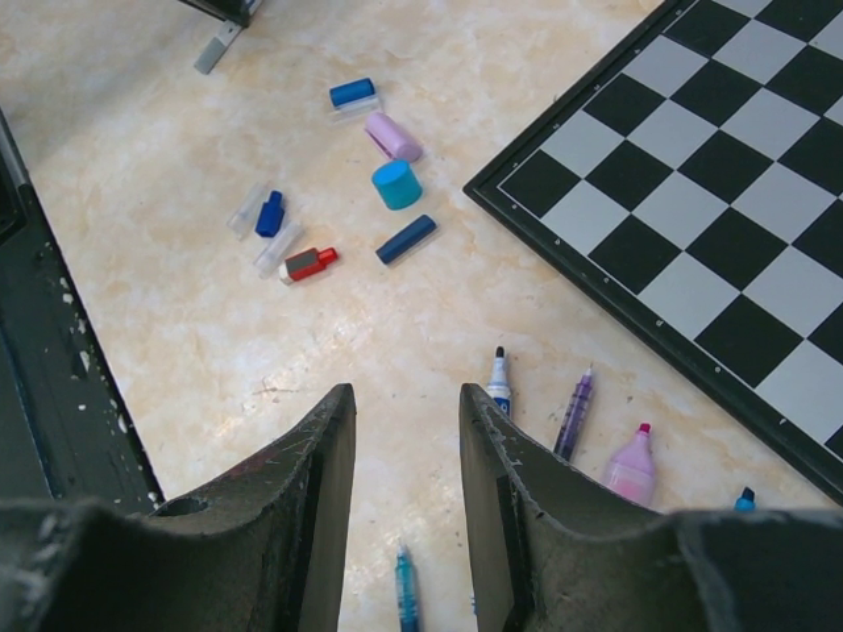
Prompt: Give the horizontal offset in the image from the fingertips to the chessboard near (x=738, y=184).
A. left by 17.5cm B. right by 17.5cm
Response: B.

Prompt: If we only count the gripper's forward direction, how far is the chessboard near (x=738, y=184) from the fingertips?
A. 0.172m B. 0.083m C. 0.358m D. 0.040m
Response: A.

